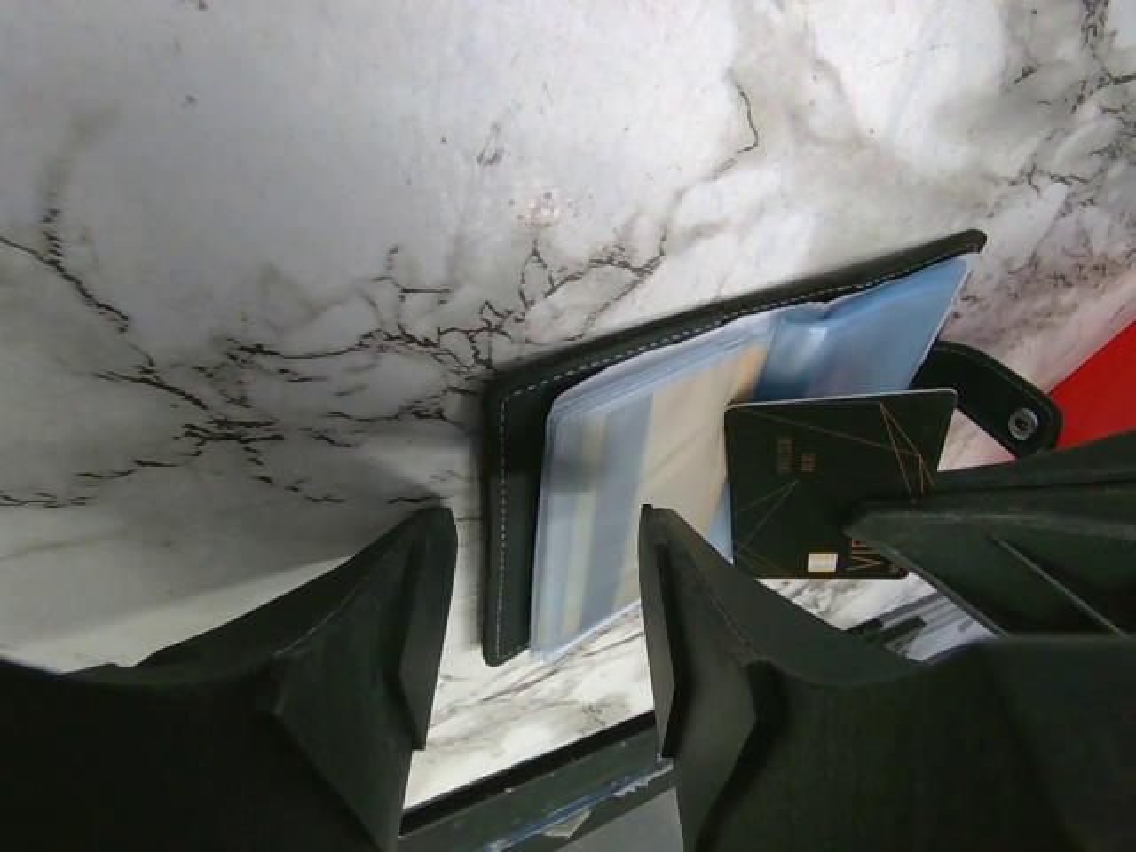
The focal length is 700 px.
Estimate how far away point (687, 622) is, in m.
0.10
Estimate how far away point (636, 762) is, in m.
0.40
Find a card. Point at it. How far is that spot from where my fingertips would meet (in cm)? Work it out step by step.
Where the fingertips would meet: at (542, 522), depth ≈ 14.9 cm
Card: at (806, 460), depth ≈ 18.6 cm
Forward = object depth − fingertip depth = 18.6 − 14.9 = 3.7 cm
Right of the fingertips ≈ 6.9 cm
Down from the fingertips ≈ -1.2 cm
Distance = √(forward² + right² + down²) = √(3.7² + 6.9² + (-1.2)²) = 7.9 cm
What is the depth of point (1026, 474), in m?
0.18
